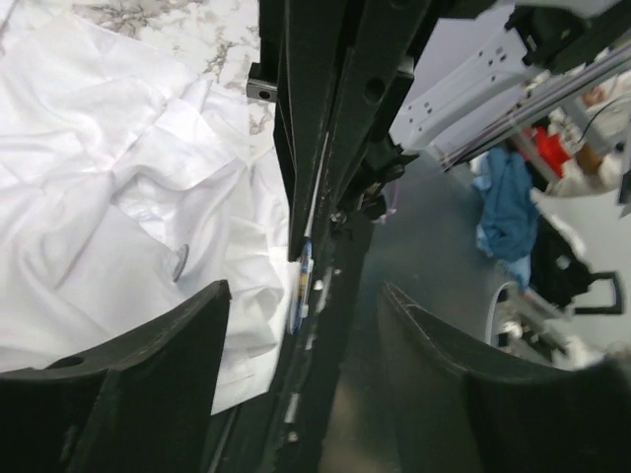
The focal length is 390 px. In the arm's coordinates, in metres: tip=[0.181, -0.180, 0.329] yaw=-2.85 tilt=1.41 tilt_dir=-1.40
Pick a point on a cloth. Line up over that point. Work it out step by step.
Cloth: at (125, 167)
Where the gripper would land: (123, 384)
Gap right in the image ≈ -0.055 m
Gap up in the image ≈ 0.207 m
Image right, in the arm's axes = (cos(yaw), sin(yaw)) = (cos(-2.85), sin(-2.85)) = (-0.958, -0.287)
Image up, in the arm's axes = (-sin(yaw), cos(yaw)) = (0.287, -0.958)
Move = gap right × image right + gap up × image up = -0.055 × (-0.958, -0.287) + 0.207 × (0.287, -0.958) = (0.112, -0.183) m
Target = tip + move = (0.181, -0.180) + (0.112, -0.183) = (0.293, -0.363) m
Distance to move = √(0.112² + (-0.183)²) = 0.215 m
Lined up before moving (within 0.02 m)? 0.215 ≥ 0.02, so no
